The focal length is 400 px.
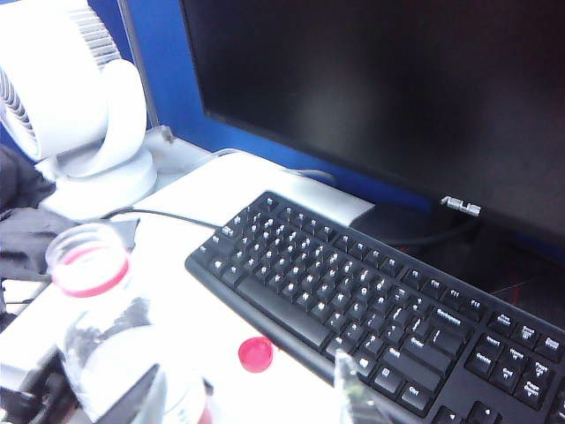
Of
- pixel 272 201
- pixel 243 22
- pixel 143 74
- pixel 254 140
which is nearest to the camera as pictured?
pixel 243 22

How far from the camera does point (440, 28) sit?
0.258 meters

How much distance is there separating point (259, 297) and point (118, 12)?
63.8 cm

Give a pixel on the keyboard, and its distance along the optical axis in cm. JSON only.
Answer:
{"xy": [371, 309], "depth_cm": 38.0}

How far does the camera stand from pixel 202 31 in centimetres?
40.9

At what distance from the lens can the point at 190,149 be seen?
0.811 m

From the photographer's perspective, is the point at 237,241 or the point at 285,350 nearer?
the point at 285,350

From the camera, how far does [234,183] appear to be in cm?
61.0

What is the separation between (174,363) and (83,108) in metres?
0.442

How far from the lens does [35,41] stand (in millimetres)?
483

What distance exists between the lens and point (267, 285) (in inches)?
16.39

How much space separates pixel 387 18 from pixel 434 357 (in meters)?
0.269

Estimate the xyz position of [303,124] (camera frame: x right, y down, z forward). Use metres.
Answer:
(0.015, -0.083, 0.386)

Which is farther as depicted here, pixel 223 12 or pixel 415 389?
pixel 223 12

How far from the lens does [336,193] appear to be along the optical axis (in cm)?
58.2

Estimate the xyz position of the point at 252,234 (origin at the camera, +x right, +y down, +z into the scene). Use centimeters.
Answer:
(-4.2, 2.8, 47.3)

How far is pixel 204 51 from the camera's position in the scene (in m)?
0.424

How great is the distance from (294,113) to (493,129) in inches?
7.08
